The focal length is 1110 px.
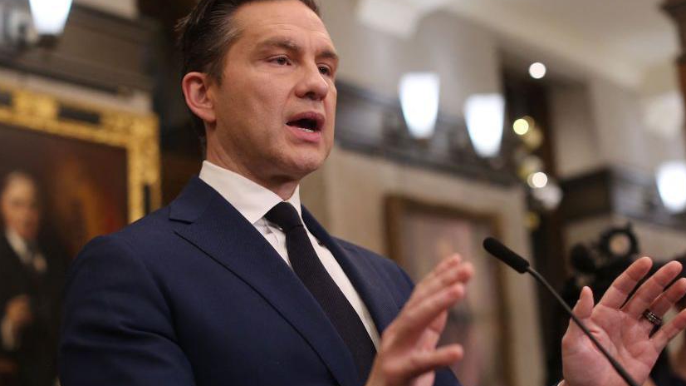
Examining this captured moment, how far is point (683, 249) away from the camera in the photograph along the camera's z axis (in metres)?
11.1

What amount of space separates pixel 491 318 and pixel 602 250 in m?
4.28

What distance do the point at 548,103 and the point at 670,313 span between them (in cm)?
345

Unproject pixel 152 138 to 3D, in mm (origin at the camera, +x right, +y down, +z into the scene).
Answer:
(-1020, -291, 5907)

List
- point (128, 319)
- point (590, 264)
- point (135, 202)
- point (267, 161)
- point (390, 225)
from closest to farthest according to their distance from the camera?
point (128, 319) → point (267, 161) → point (590, 264) → point (135, 202) → point (390, 225)

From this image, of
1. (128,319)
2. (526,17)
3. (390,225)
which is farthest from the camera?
(526,17)

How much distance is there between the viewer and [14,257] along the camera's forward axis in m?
5.16

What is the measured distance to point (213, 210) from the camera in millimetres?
2024

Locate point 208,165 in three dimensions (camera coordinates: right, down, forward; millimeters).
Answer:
(-266, -55, 2175)

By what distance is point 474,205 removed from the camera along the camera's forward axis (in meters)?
8.46

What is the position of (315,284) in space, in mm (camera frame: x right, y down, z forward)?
(-49, 163, 1965)

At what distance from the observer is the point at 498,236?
27.7 feet

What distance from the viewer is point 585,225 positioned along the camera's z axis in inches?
415

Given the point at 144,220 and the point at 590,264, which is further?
the point at 590,264

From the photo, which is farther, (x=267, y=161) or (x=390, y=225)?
(x=390, y=225)

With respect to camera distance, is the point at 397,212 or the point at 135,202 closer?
the point at 135,202

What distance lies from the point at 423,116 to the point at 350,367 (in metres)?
5.91

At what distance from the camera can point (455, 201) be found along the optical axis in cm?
832

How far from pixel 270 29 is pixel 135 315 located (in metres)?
0.68

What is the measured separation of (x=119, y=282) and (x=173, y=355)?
16 centimetres

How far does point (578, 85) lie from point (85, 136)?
6.22 metres

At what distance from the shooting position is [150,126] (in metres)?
5.92

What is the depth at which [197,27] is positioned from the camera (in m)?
2.31
